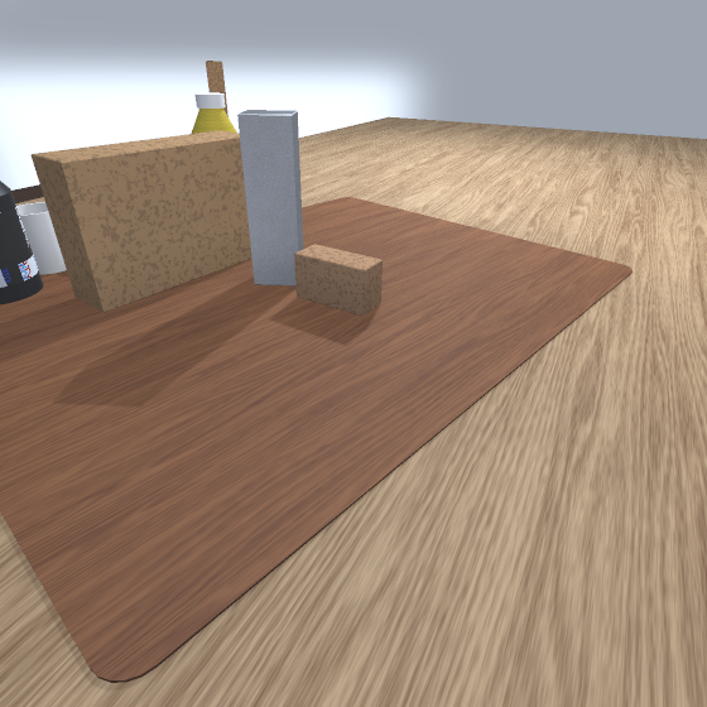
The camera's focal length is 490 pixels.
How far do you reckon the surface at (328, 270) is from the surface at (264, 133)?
Approximately 119 millimeters.

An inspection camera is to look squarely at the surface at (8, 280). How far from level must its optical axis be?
Approximately 0°.

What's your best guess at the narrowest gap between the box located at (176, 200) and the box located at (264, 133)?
Approximately 35 millimeters.

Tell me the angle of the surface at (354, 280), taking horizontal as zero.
Approximately 90°.

